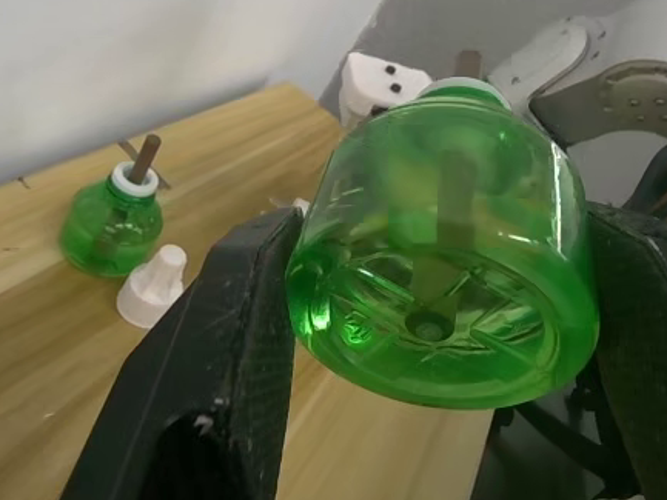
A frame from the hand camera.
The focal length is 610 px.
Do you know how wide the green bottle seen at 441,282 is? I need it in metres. 0.042
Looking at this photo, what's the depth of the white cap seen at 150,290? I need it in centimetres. 29.0
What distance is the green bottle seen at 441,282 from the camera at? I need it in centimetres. 8.1
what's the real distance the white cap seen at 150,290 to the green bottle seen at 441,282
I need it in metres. 0.245
